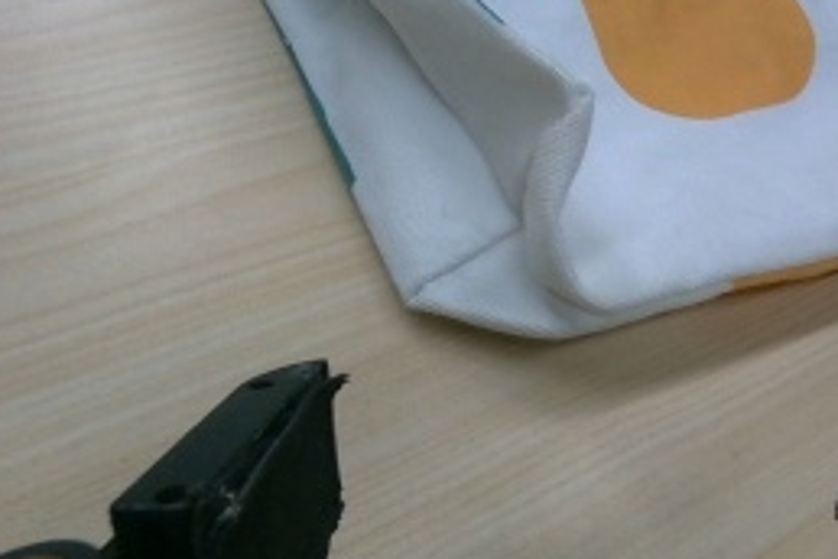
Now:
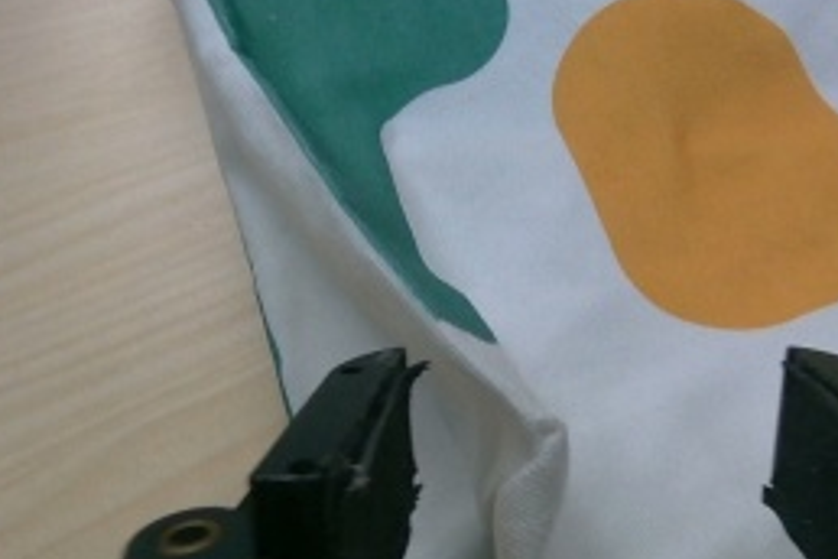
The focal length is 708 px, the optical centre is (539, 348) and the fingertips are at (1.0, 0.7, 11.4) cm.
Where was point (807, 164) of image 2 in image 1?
[752, 11]
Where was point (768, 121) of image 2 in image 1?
out of view
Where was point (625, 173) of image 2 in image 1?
[613, 0]
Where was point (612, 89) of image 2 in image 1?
out of view
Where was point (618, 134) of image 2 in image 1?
out of view
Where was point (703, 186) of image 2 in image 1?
[672, 18]
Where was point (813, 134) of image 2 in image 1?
out of view
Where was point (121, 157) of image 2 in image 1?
out of view
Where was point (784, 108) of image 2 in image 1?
out of view
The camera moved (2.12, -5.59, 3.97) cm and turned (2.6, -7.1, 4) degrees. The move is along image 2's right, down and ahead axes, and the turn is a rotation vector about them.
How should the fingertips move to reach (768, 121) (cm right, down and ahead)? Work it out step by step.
Same point in image 1: out of view, so can't triangulate
Depth: about 20.8 cm
Right of the camera = (x - centre x) * depth / focal length = (768 - 539) * 20.8 / 708 = 6.7 cm
Down from the camera = (y - centre y) * depth / focal length = (121 - 348) * 20.8 / 708 = -6.7 cm
From the fingertips = (right, down, depth) - fingertips = (6.7, -6.7, 20.8) - (1.0, 0.7, 11.4) = (5.7, -7.4, 9.4) cm
Would the fingertips close on that exact spot? no
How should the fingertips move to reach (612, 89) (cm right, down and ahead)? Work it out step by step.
Same point in image 1: out of view, so can't triangulate
Depth: about 20.8 cm
Right of the camera = (x - centre x) * depth / focal length = (612 - 539) * 20.8 / 708 = 2.1 cm
Down from the camera = (y - centre y) * depth / focal length = (89 - 348) * 20.8 / 708 = -7.6 cm
From the fingertips = (right, down, depth) - fingertips = (2.1, -7.6, 20.8) - (1.0, 0.7, 11.4) = (1.1, -8.3, 9.4) cm
Would the fingertips close on that exact spot? no
